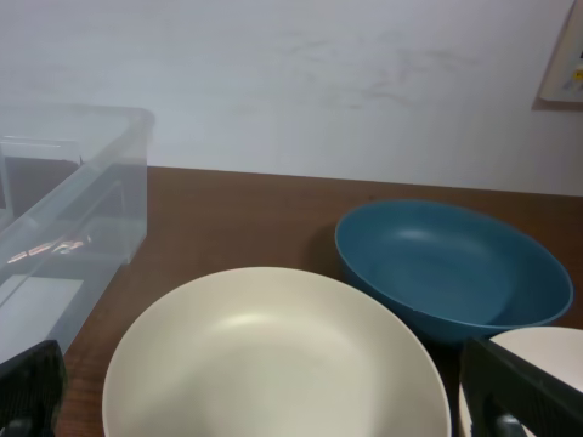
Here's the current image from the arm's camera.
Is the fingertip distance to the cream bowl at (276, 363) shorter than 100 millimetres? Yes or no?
No
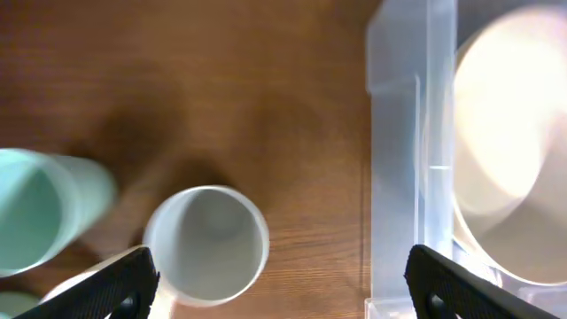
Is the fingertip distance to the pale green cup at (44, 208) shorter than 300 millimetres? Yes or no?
Yes
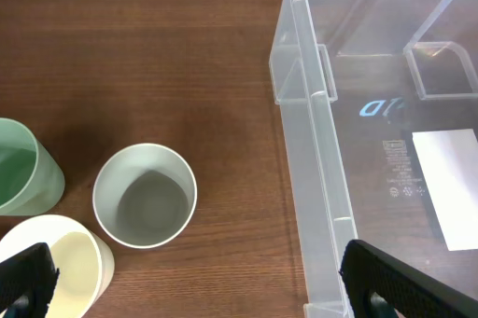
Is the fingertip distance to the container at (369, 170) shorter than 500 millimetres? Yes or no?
Yes
